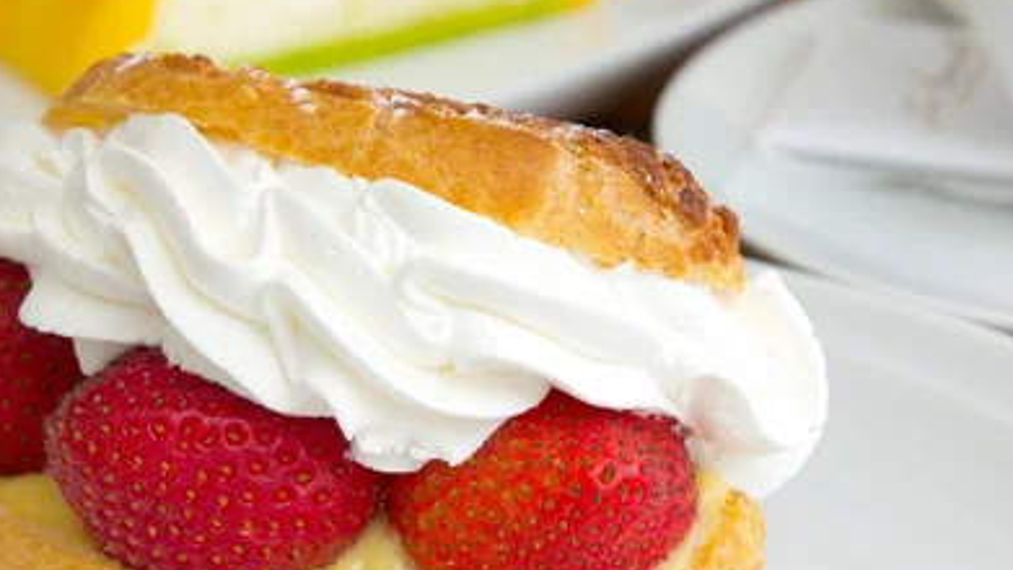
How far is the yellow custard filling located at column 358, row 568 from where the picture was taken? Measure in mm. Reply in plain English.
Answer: The yellow custard filling located at column 358, row 568 appears at a camera distance of 348 mm.
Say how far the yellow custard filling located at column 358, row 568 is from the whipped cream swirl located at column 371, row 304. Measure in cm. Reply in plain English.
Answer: The direct distance between the yellow custard filling located at column 358, row 568 and the whipped cream swirl located at column 371, row 304 works out to 2.9 cm.
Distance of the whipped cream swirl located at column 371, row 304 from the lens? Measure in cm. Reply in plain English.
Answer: Along the camera's viewing axis, the whipped cream swirl located at column 371, row 304 is 34.5 cm out.
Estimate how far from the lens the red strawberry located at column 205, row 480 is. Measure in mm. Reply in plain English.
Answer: The estimated depth of the red strawberry located at column 205, row 480 from the camera is 339 mm.
